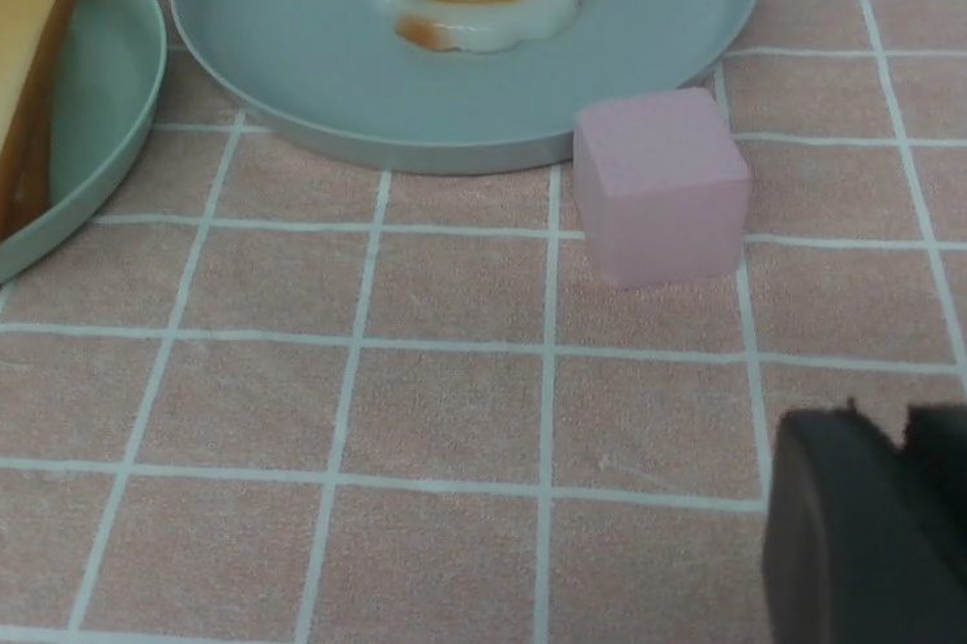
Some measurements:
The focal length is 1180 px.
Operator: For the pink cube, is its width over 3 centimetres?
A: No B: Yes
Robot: B
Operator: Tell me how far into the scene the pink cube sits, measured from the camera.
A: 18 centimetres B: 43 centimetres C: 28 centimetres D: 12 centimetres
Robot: C
